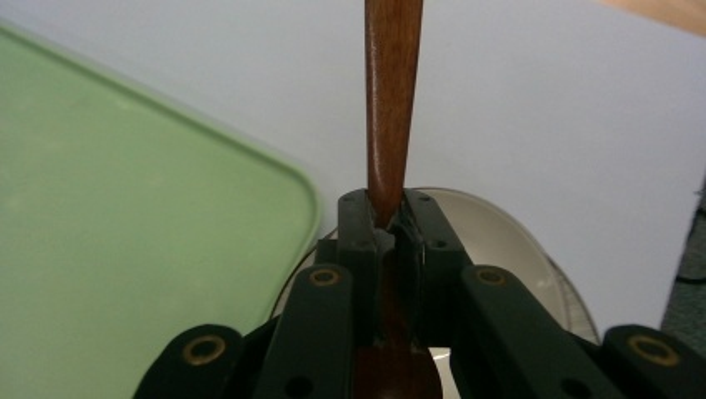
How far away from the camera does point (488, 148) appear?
25.5cm

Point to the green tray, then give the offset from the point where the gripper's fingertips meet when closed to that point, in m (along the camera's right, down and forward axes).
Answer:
(125,206), offset (-0.166, -0.001, 0.137)

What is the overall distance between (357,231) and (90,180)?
0.256 m

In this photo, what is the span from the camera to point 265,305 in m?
0.229

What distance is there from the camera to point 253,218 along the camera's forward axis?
0.244m

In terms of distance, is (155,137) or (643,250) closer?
(643,250)

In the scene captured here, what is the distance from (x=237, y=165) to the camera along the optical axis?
0.835ft

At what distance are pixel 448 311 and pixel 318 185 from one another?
18.3 cm

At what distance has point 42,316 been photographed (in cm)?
23.2

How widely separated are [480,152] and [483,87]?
0.052 meters

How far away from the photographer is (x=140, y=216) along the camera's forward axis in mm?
247

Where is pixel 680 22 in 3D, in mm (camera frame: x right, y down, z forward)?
(260, -140, 286)

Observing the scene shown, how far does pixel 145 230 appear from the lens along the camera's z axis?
245 mm

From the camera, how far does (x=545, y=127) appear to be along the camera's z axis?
25.7cm

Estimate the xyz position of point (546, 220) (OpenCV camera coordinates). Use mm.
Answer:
(130, 14, 240)

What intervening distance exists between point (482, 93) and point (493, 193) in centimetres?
7.7

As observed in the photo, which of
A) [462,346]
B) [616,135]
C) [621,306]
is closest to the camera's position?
[462,346]

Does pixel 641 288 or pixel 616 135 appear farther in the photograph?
pixel 616 135
